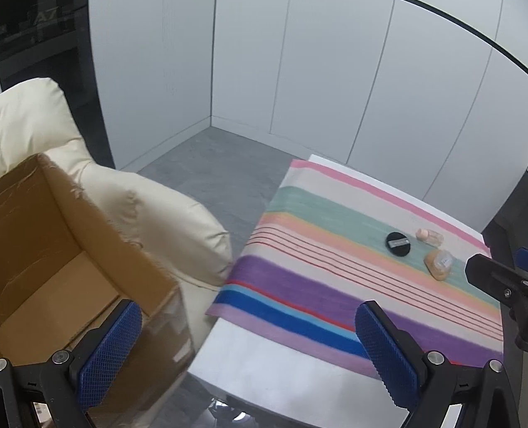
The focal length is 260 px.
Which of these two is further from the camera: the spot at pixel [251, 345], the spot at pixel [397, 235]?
spot at pixel [397, 235]
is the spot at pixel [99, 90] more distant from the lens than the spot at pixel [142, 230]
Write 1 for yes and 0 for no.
1
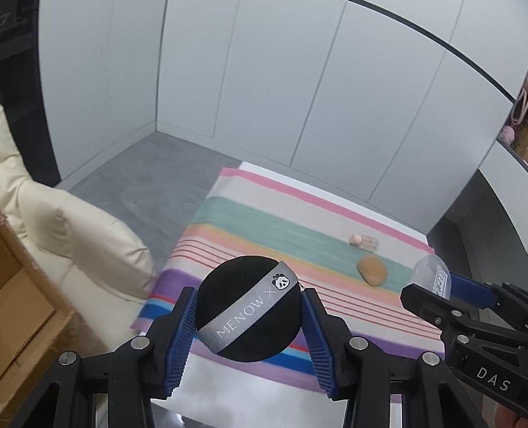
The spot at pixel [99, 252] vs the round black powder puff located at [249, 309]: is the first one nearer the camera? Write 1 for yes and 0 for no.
0
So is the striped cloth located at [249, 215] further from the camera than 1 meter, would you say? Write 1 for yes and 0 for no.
0
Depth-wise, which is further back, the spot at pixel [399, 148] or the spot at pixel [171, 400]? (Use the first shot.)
spot at pixel [399, 148]
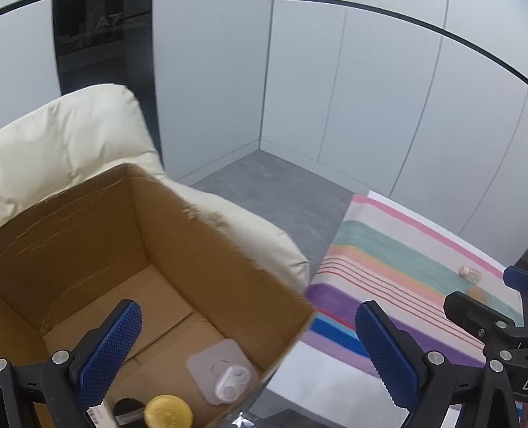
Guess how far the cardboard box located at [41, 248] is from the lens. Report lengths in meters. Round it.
0.24
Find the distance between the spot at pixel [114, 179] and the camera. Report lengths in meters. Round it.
0.30
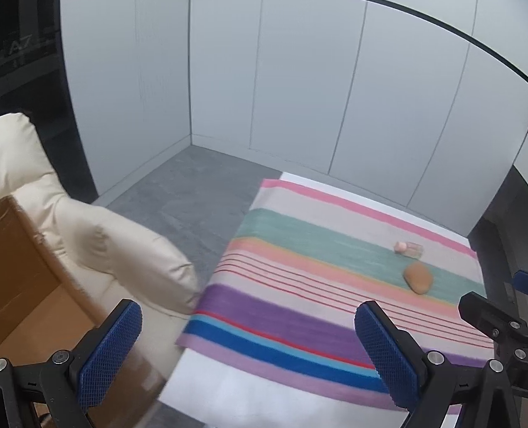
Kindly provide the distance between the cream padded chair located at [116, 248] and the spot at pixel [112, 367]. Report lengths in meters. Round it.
0.32
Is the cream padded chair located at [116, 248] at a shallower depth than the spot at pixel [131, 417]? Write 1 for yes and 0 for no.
0
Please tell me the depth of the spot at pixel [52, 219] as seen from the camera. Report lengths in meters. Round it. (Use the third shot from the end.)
0.31
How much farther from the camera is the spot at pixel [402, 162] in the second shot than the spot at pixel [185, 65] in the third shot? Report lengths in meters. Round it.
0.21
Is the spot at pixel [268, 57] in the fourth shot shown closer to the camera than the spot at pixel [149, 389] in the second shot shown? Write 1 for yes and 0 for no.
0
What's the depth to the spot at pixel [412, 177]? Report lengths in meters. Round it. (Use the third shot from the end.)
1.14
